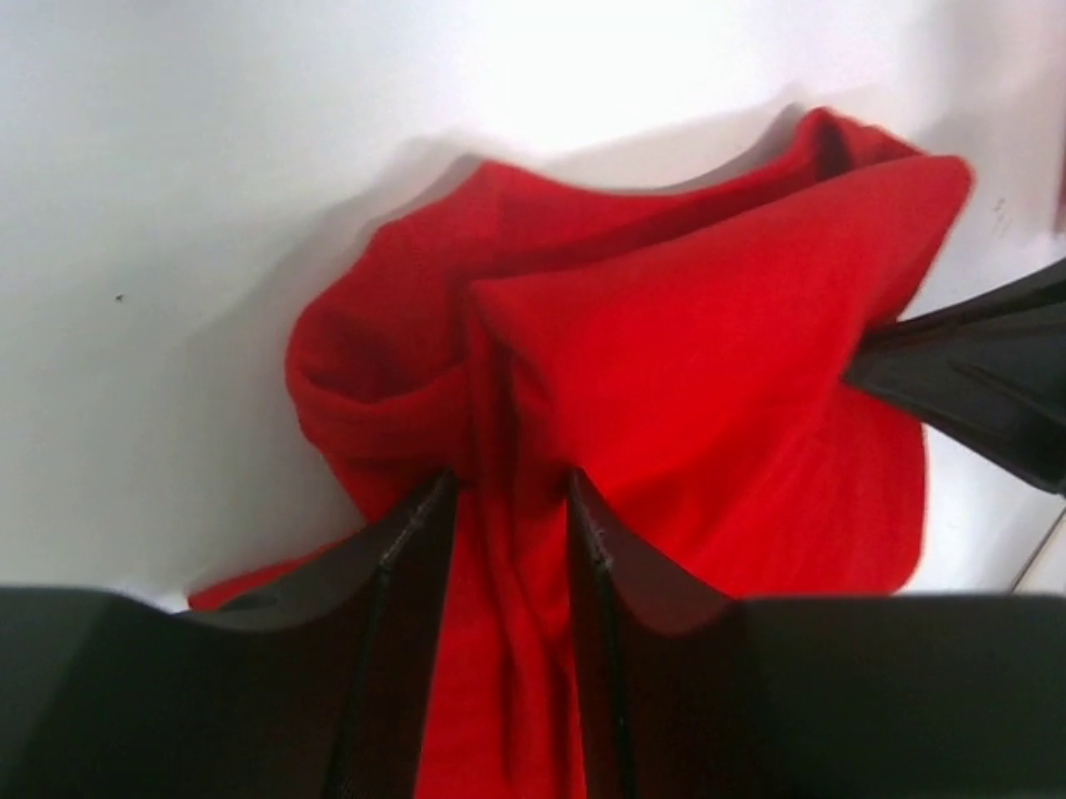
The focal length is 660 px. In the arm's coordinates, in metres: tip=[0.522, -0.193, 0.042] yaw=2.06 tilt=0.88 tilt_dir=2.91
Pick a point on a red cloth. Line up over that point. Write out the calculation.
Red cloth: at (527, 328)
Spot straight below the gripper: (493, 472)
Gap right in the image ≈ 0.004 m
Gap up in the image ≈ 0.034 m
Image right, in the arm's axes = (cos(yaw), sin(yaw)) = (cos(2.06), sin(2.06)) = (-0.470, 0.883)
Image up, in the arm's axes = (-sin(yaw), cos(yaw)) = (-0.883, -0.470)
Move = gap right × image right + gap up × image up = 0.004 × (-0.470, 0.883) + 0.034 × (-0.883, -0.470) = (-0.032, -0.012) m
Goal = tip + move = (0.522, -0.193) + (-0.032, -0.012) = (0.490, -0.205) m
Length of the move = √((-0.032)² + (-0.012)²) = 0.034 m
Lined up already (within 0.02 m)? 0.034 ≥ 0.02, so no
